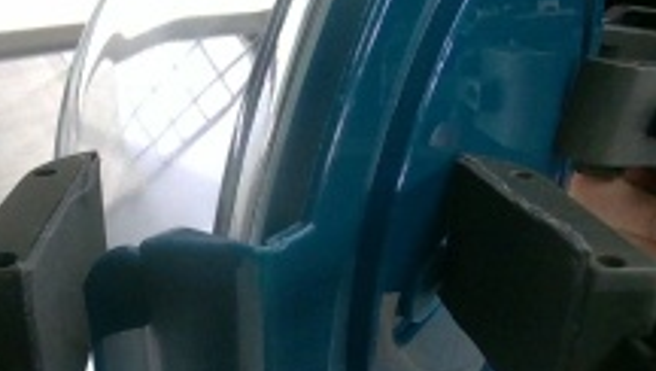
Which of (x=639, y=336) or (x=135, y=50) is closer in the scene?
(x=639, y=336)

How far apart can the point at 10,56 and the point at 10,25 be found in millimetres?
27

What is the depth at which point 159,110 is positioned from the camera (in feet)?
0.383

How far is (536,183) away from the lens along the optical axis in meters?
0.102

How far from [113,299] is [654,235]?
18.4 centimetres

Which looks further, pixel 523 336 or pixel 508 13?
pixel 508 13

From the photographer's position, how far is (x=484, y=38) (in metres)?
0.113

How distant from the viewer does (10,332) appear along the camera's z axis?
7.0 centimetres

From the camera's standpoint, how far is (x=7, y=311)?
0.229ft

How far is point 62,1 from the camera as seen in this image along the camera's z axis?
0.459m

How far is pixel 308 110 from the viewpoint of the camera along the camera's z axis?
0.279 ft

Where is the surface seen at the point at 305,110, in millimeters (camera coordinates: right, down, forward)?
(-3, -9, 85)

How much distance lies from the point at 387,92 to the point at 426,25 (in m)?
0.013

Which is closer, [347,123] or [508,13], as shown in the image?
[347,123]

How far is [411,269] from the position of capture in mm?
107

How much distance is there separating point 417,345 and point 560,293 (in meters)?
0.043

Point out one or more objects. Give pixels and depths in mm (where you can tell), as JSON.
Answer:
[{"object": "clear bowl", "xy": [198, 22]}, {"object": "lid", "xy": [438, 83], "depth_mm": 100}]

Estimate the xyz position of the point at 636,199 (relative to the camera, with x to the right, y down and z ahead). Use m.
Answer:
(0.096, 0.005, 0.223)
